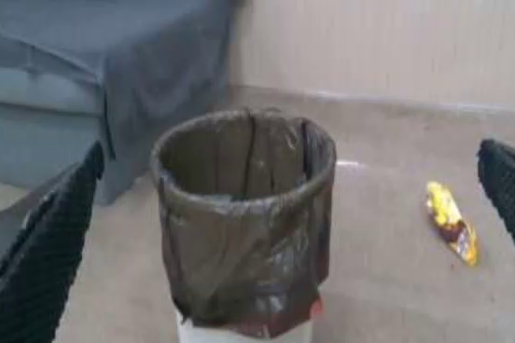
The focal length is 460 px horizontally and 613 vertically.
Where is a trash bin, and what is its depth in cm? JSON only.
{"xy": [242, 178], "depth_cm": 73.4}
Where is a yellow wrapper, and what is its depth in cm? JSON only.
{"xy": [460, 236], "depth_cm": 91.8}
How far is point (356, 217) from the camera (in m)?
1.023
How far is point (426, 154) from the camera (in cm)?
127.3
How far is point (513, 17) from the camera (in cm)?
142.7
